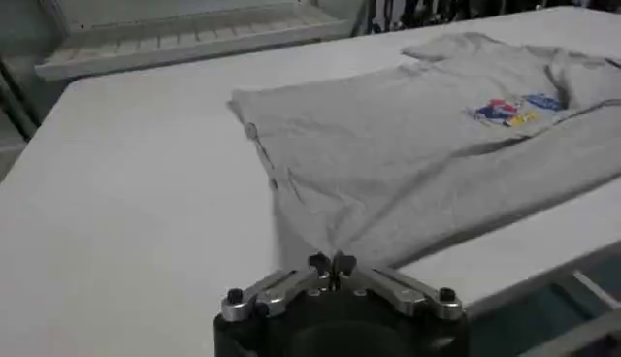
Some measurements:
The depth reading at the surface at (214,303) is 21.8 cm.
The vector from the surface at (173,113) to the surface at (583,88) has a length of 56.2 cm.
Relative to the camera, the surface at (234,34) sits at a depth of 101.6 cm.
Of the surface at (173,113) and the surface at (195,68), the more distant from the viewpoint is the surface at (195,68).
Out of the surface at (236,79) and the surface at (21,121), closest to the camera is the surface at (236,79).
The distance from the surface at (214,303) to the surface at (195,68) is 49.4 cm.
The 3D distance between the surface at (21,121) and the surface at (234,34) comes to 62.0 cm.
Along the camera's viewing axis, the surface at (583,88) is 42.8 cm out.
